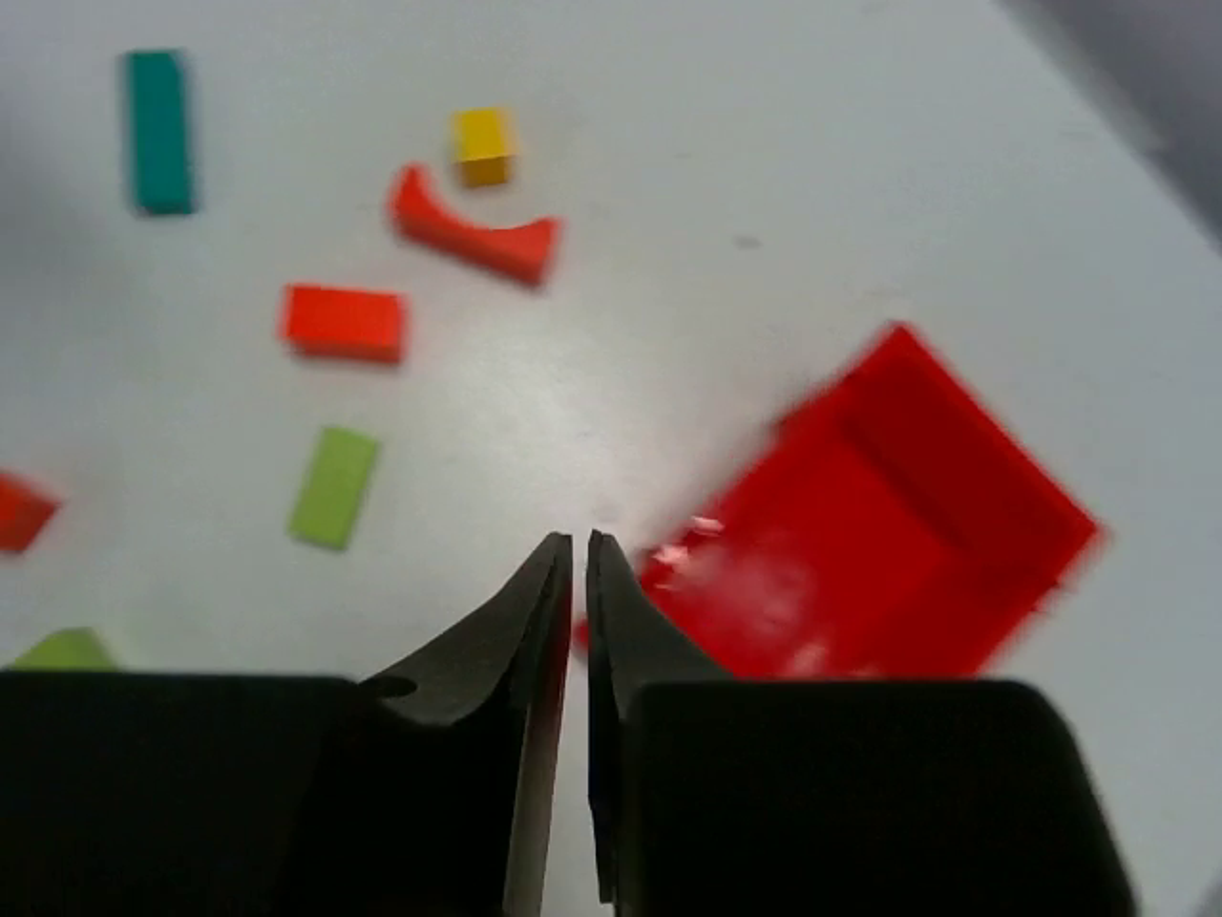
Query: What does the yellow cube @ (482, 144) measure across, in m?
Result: 0.027 metres wide.
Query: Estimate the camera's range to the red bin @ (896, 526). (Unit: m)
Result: Approximately 0.369 metres.
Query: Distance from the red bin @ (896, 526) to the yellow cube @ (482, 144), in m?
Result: It comes to 0.273 metres.
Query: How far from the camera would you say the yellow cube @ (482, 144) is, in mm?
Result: 353 millimetres from the camera.
